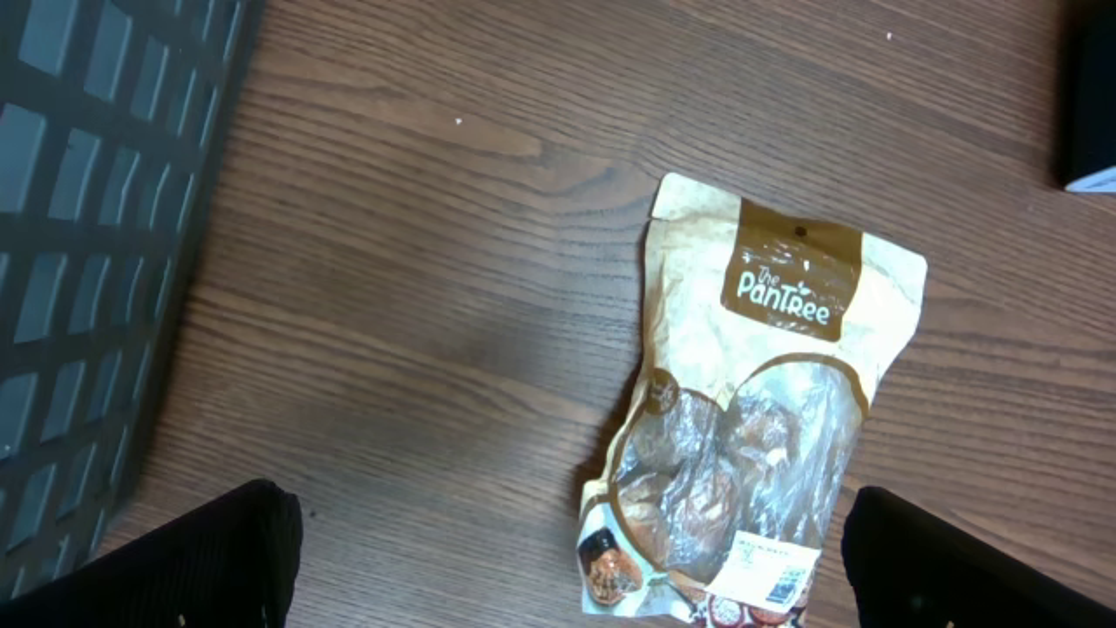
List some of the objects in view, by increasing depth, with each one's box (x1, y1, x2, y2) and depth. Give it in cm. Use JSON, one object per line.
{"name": "gray plastic basket", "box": [0, 0, 263, 600], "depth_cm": 17.5}
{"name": "plastic food packet", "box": [577, 174, 926, 628], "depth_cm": 28.7}

